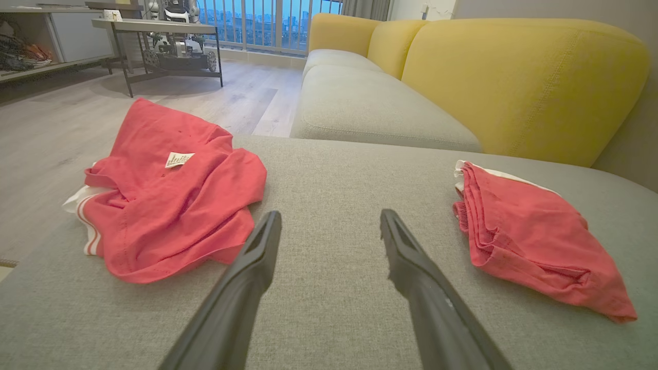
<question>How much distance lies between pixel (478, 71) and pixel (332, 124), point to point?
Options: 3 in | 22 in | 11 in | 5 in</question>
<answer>22 in</answer>
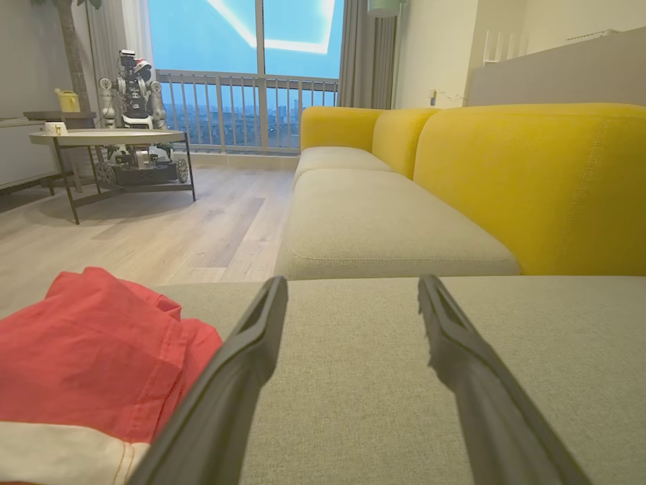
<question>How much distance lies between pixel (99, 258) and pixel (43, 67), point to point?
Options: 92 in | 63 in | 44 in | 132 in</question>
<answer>92 in</answer>
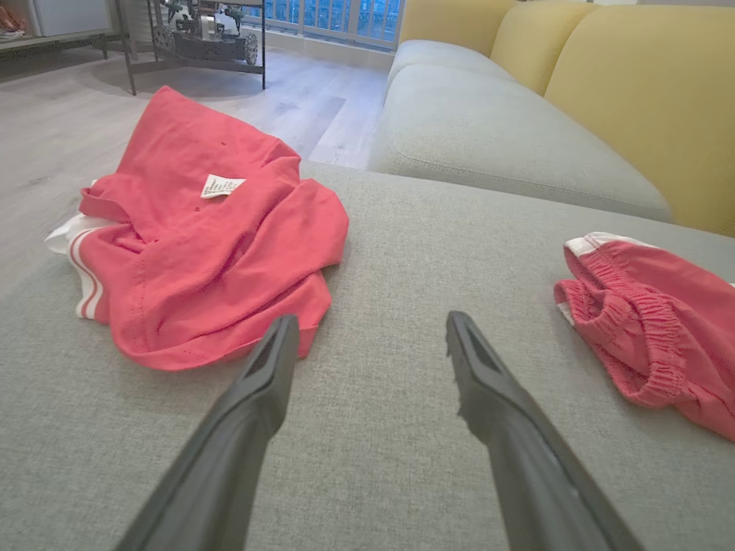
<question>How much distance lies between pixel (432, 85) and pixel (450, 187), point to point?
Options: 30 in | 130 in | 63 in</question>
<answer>30 in</answer>
